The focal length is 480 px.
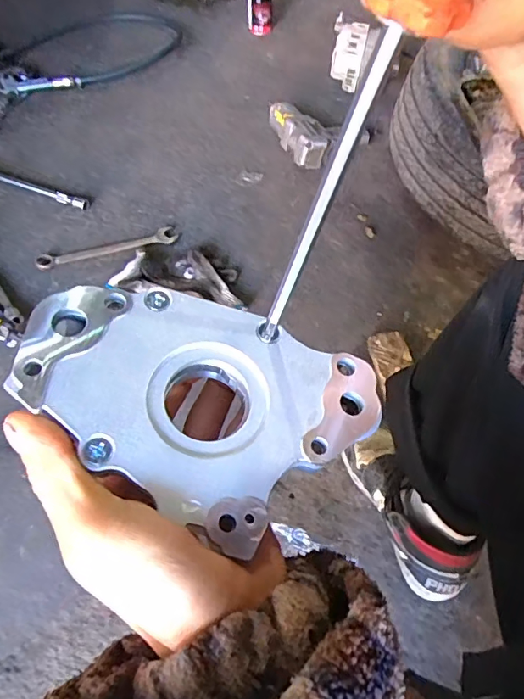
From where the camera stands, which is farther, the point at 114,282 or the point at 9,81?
the point at 9,81

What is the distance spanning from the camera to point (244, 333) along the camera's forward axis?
0.23 metres

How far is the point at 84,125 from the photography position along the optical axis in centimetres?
107.7

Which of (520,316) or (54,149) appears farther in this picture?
(54,149)

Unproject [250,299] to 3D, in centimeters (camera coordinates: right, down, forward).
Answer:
(-2.0, -8.8, 83.5)

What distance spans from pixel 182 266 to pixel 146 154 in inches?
14.04

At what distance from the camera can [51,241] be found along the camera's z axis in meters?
0.88

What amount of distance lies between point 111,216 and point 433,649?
882mm

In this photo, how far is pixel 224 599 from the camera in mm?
168

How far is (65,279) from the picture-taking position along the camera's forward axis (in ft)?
2.73

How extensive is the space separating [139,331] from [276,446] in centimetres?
8.1

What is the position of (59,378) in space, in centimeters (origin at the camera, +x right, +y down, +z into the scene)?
(-8.4, 1.2, 19.9)

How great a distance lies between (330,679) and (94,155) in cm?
108.7

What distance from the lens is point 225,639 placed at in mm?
158

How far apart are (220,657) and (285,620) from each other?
0.083 ft

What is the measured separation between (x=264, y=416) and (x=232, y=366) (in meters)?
0.03

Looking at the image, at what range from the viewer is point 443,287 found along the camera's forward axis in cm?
98.7

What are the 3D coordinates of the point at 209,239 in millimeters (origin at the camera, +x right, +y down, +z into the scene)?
(-101, -208, 908)

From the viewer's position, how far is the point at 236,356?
223mm

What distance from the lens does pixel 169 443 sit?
7.80 inches

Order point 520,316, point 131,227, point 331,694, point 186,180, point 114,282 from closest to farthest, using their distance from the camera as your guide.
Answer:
point 331,694, point 520,316, point 114,282, point 131,227, point 186,180

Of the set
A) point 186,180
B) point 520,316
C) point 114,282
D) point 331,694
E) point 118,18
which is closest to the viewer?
point 331,694

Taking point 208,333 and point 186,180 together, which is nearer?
point 208,333
